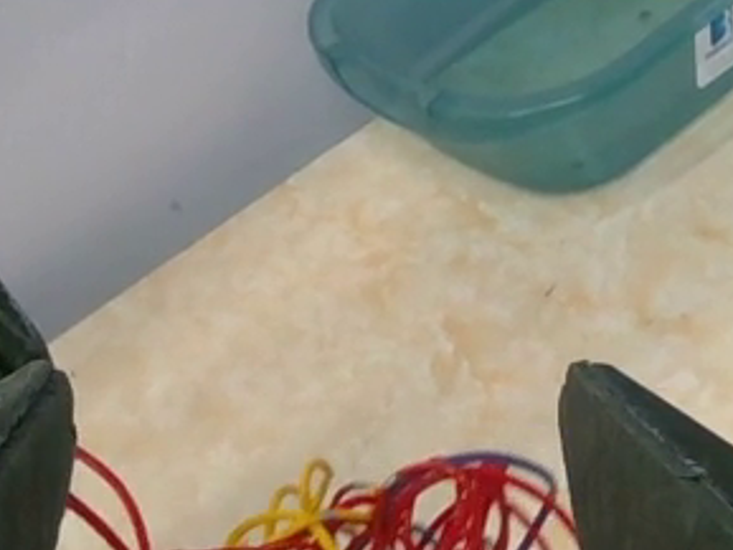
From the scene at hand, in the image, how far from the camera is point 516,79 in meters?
0.683

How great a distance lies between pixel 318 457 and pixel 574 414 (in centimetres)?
39.7

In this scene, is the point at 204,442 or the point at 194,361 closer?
the point at 204,442

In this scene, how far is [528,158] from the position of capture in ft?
1.837

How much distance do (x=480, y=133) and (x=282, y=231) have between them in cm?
17.0

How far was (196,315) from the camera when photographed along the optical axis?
63.5cm

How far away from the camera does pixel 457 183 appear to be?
2.073 feet

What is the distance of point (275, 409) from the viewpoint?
1.838 ft

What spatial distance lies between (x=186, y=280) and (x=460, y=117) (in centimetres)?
21.4

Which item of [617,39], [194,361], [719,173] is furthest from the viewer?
[617,39]

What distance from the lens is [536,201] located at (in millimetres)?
598

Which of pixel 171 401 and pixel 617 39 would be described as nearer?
pixel 171 401

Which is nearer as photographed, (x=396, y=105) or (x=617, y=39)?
(x=396, y=105)

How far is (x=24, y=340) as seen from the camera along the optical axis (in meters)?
0.147

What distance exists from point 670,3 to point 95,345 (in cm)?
41.0

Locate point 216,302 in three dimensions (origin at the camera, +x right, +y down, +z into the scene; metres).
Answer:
(-0.087, 0.016, 0.638)

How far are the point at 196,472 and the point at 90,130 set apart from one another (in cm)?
23.8

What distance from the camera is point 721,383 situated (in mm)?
475

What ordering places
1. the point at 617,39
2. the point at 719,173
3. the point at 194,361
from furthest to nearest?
the point at 617,39 > the point at 194,361 > the point at 719,173

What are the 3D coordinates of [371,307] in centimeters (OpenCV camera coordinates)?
(0.2, 1.7, 58.6)

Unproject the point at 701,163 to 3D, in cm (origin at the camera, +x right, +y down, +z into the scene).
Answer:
(17.4, -5.8, 57.1)

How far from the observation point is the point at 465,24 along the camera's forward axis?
725mm

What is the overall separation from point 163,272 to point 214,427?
0.465ft
